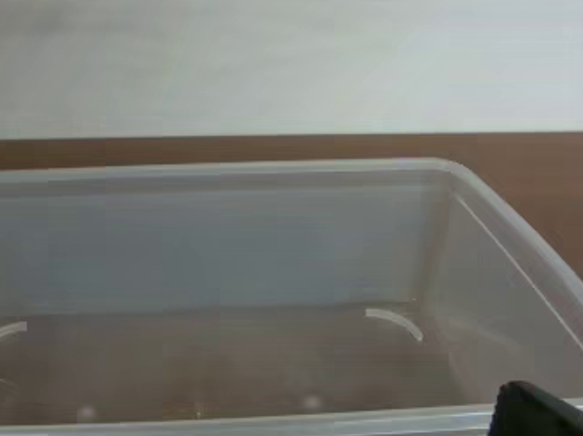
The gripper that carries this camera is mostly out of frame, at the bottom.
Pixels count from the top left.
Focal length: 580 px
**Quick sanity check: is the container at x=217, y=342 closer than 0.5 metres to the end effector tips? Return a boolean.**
true

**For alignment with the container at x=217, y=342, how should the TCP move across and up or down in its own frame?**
left 0.004 metres, down 0.153 metres

